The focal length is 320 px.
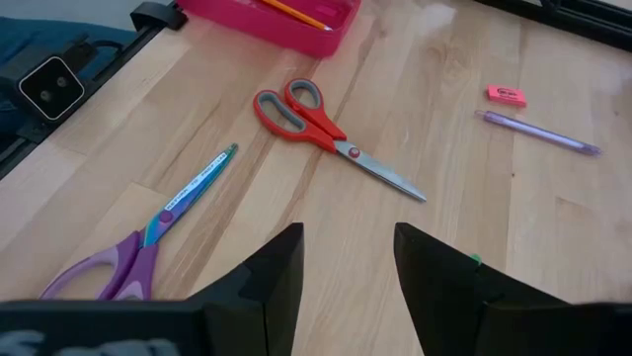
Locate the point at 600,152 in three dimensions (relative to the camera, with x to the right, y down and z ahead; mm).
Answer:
(320, -30, 356)

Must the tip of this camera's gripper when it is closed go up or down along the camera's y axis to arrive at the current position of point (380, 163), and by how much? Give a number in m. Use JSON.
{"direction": "up", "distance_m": 0.034}

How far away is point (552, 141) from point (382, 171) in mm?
211

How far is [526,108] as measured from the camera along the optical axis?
378mm

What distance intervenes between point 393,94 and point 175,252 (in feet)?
0.899

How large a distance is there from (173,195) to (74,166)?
9.0cm

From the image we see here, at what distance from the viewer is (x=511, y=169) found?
1.079 ft

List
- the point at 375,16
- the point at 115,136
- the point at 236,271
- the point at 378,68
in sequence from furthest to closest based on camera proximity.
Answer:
the point at 375,16 > the point at 378,68 > the point at 115,136 > the point at 236,271

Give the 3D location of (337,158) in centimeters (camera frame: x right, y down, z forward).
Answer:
(2.0, -2.0, 30.9)

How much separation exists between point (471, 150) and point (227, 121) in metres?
0.253

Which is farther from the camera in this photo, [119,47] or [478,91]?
[478,91]

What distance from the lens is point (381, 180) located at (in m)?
0.304

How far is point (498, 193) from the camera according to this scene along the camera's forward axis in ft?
1.024

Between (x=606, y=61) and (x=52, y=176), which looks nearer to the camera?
(x=52, y=176)

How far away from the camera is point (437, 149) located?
0.330m

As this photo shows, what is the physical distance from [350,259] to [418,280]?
0.180 meters

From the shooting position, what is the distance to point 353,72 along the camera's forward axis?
1.218 ft

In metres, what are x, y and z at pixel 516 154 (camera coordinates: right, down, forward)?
(0.215, -0.027, 0.340)

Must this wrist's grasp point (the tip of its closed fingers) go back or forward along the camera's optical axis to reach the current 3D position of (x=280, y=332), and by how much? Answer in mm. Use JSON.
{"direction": "back", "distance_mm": 38}

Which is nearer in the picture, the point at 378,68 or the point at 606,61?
the point at 378,68

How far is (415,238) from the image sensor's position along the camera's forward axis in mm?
90

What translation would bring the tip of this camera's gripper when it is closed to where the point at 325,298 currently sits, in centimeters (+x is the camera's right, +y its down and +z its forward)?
(-0.4, 7.2, 13.6)

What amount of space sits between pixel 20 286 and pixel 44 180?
86 millimetres

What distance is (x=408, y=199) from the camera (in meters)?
0.297

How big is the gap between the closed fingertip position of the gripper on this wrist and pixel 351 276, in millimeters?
158

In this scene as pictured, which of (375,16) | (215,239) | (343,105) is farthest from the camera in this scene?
(375,16)

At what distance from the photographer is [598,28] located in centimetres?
45.5
